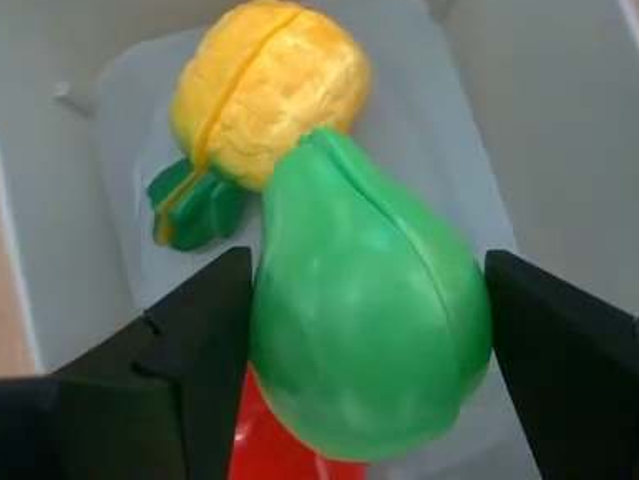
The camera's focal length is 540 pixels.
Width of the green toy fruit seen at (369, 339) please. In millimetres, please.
I'd say 47 mm.
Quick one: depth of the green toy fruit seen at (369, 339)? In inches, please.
3.5 in or so.
